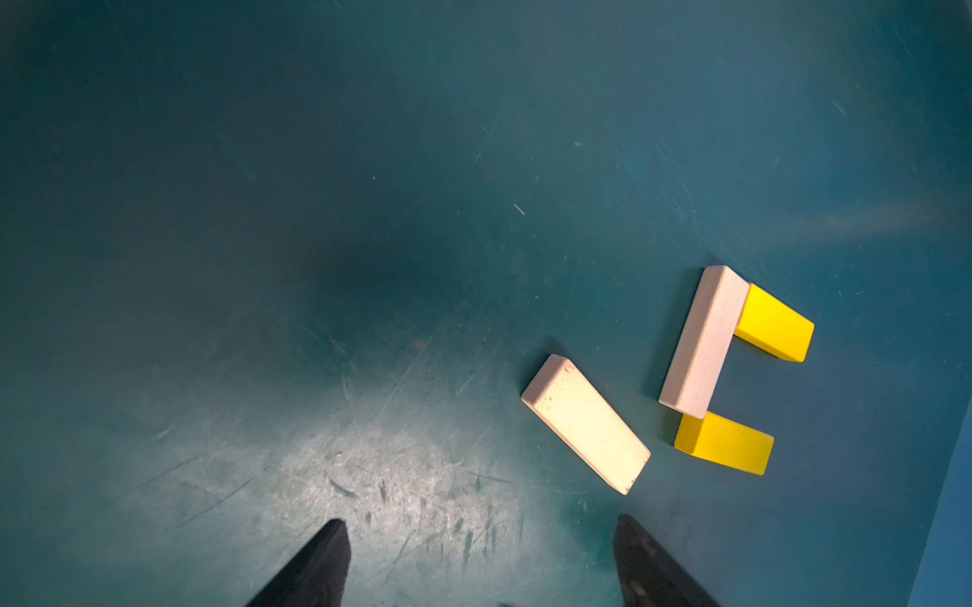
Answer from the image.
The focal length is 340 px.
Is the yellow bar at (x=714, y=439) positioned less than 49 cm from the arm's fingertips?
Yep

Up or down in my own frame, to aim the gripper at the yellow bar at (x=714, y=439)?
Down

